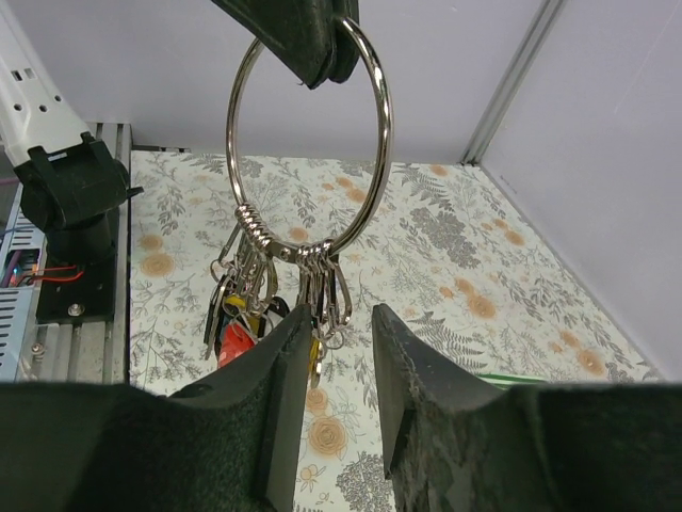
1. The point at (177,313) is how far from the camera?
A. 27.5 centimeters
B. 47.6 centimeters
B. 47.6 centimeters
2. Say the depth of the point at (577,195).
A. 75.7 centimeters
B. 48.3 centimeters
A. 75.7 centimeters
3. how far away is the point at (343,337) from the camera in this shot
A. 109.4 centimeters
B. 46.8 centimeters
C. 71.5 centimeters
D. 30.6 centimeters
B. 46.8 centimeters
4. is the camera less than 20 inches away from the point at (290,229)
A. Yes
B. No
B. No
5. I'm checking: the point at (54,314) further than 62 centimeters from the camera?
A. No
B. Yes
A. No
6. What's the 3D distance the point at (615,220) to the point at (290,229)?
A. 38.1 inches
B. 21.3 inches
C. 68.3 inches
B. 21.3 inches
